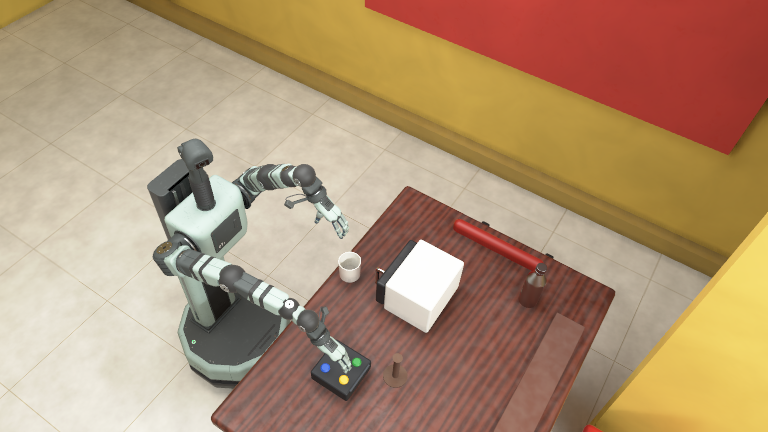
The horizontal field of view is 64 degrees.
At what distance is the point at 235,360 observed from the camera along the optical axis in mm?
2815

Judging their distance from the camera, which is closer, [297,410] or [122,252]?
[297,410]

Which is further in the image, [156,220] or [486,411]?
[156,220]

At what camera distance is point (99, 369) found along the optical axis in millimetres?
3018

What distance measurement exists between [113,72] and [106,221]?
4.594 feet

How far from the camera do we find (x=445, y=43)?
3.571 metres

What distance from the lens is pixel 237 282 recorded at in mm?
1949

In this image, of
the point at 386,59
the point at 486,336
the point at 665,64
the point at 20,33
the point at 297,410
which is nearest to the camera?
the point at 297,410

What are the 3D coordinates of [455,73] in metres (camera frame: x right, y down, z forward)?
(0.430, -0.857, 3.678)

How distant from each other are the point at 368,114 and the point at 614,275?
6.303 feet

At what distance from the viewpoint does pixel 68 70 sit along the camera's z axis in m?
4.420

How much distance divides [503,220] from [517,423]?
5.744 feet

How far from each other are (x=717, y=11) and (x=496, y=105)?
131.7cm

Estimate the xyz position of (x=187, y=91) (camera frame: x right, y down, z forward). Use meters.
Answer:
(-1.392, -0.882, 4.330)

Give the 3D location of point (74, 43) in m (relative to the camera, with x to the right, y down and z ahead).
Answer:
(-2.337, -1.303, 4.617)

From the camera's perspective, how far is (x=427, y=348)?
2.307 metres

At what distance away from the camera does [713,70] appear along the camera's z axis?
2768 millimetres

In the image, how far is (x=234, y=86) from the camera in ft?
14.384

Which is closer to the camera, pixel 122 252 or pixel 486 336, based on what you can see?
pixel 486 336

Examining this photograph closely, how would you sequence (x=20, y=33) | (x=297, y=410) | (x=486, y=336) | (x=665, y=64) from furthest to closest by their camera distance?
(x=20, y=33)
(x=665, y=64)
(x=486, y=336)
(x=297, y=410)

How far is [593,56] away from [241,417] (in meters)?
2.339

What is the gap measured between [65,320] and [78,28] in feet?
8.627

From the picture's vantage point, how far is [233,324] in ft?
9.607
